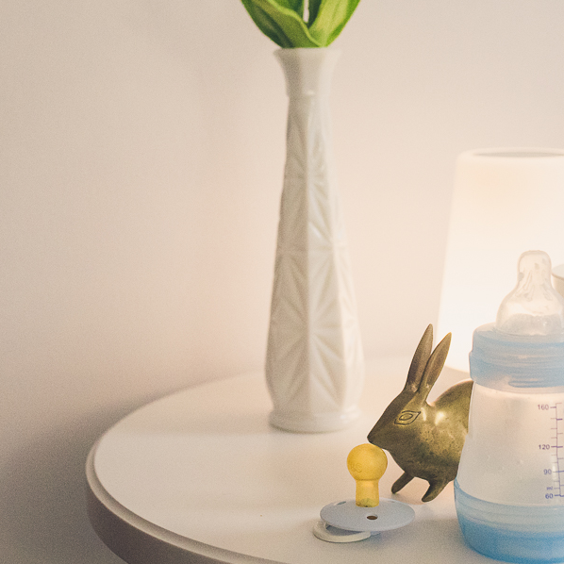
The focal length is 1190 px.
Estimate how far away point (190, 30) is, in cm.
80.6
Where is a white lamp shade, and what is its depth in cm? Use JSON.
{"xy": [506, 231], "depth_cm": 71.6}
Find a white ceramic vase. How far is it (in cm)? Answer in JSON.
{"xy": [312, 267], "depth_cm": 69.3}
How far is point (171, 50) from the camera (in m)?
0.803
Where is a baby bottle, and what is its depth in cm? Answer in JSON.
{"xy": [533, 429], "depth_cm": 53.3}
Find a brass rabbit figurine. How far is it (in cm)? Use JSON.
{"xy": [424, 422], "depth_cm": 58.4}
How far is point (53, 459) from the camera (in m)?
0.798
